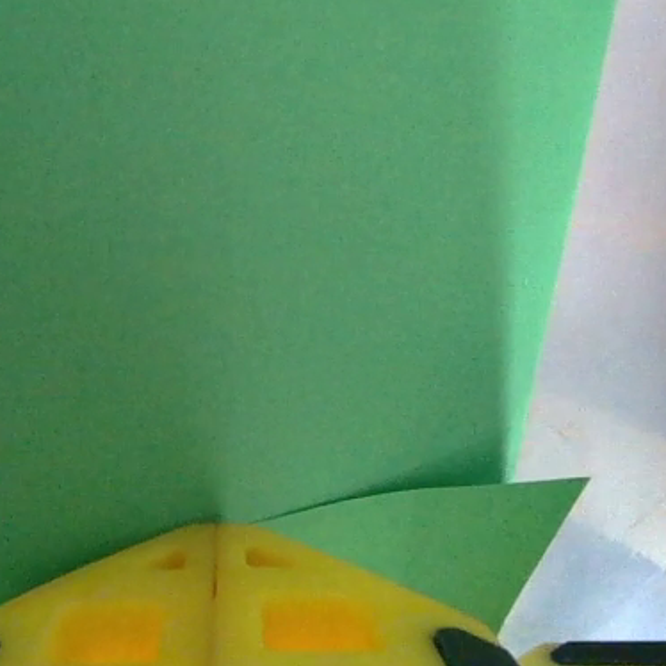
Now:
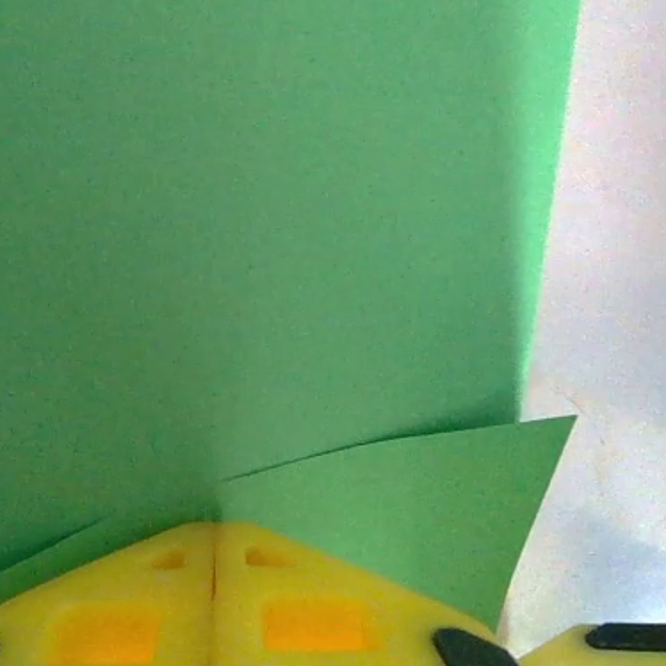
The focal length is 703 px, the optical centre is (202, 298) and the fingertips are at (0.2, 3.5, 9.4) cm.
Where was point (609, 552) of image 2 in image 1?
[585, 564]
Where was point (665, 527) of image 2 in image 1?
[631, 535]
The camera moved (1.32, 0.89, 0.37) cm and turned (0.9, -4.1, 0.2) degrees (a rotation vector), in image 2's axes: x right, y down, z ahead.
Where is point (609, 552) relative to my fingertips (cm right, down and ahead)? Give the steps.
Match in image 1: (585, 564)
Lens distortion: small
Without the rotation = (585, 564) rotated by (-0.9, 4.1, -0.2) degrees = (657, 587)
Disparity in x = 657 - 609 = 48 px
Pixels from centre = 657 - 202 = 455 px
Depth = (focal length · move right - pixels from centre · move ahead) / disparity = (703 · 1.32 - 455 · 0.37) / 48 = (927.96 - 168.35) / 48 = 759.61 / 48 = 15.8 cm
Right of the camera ≈ 9.3 cm
Down from the camera ≈ 5.8 cm
From the fingertips = (right, down, depth) - fingertips = (9.3, 5.8, 15.8) - (0.2, 3.5, 9.4) = (9.1, 2.3, 6.4) cm
Would closing now pinch that exact spot? no
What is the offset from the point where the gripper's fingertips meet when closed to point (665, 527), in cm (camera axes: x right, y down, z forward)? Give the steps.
Match in image 1: (631, 535)
Lens distortion: small
Without the rotation = (631, 535) rotated by (-0.9, 4.1, -0.2) degrees = (707, 558)
Disparity in x = 707 - 665 = 42 px
Pixels from centre = 707 - 202 = 505 px
Depth = (focal length · move right - pixels from centre · move ahead) / disparity = (703 · 1.32 - 505 · 0.37) / 42 = (927.96 - 186.85) / 42 = 741.11 / 42 = 17.6 cm
Right of the camera ≈ 11.8 cm
Down from the camera ≈ 5.8 cm
From the fingertips = (right, down, depth) - fingertips = (11.8, 5.8, 17.6) - (0.2, 3.5, 9.4) = (11.6, 2.3, 8.2) cm
Would closing now pinch that exact spot? no
